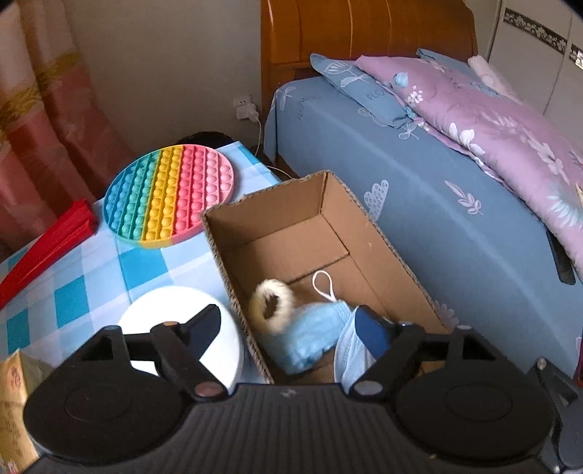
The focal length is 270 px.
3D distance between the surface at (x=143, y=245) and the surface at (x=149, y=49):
83.3 cm.
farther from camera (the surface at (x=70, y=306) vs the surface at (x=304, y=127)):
The surface at (x=304, y=127).
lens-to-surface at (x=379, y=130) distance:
69.0 cm.
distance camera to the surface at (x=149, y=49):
66.3 cm.
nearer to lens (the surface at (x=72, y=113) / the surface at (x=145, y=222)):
The surface at (x=145, y=222).
